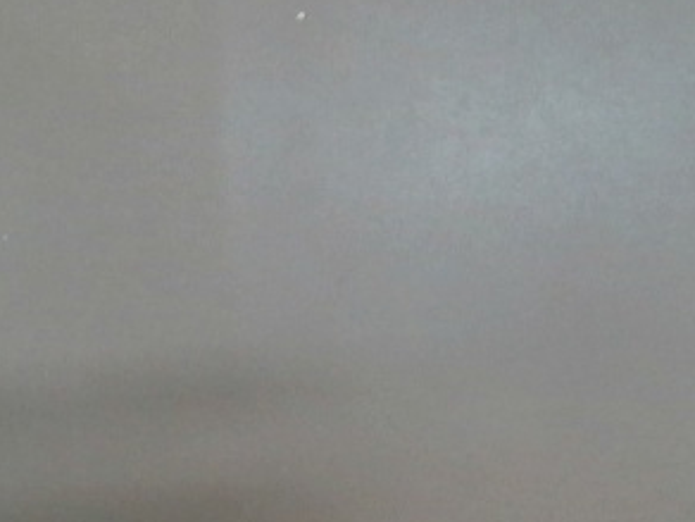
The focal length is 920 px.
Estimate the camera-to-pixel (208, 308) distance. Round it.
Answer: 61 cm
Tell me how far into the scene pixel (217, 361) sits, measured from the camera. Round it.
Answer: 61 cm
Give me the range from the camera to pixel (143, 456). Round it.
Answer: 62 cm
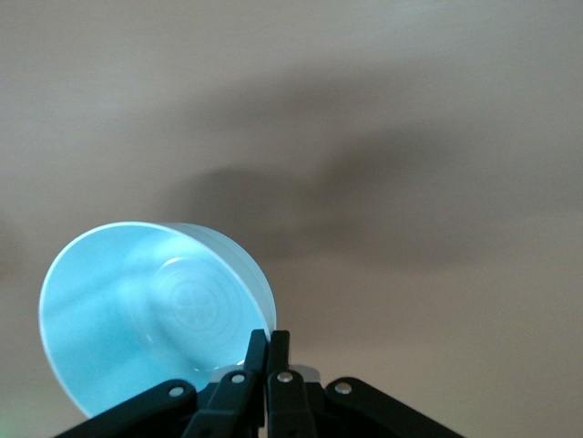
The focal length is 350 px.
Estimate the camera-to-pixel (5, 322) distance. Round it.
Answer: 46 cm
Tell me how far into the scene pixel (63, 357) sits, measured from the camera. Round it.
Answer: 17 cm
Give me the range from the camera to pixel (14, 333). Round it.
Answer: 46 cm
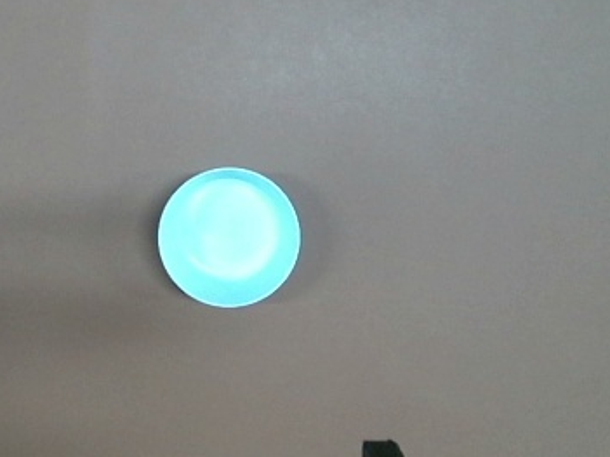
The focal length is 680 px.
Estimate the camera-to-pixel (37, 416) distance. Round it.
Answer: 62 cm
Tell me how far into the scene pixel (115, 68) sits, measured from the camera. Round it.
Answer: 58 cm
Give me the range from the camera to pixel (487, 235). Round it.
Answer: 65 cm
